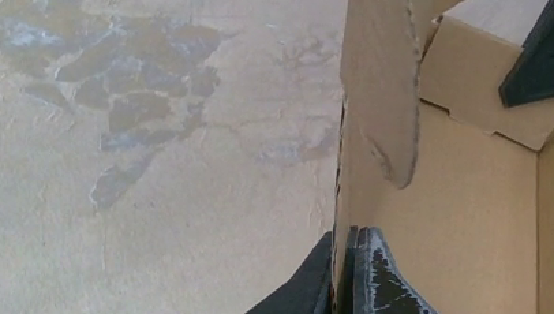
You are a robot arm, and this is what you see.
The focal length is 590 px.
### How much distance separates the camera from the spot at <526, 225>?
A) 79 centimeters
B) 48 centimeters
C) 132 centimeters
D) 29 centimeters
D) 29 centimeters

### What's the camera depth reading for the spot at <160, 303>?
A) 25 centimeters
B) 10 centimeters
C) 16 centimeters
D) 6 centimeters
A) 25 centimeters

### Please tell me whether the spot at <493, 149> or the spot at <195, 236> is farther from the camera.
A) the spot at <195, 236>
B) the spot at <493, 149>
B) the spot at <493, 149>

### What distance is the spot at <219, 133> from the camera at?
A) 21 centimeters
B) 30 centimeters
B) 30 centimeters

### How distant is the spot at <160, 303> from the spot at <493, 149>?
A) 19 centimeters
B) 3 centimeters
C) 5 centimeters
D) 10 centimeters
A) 19 centimeters

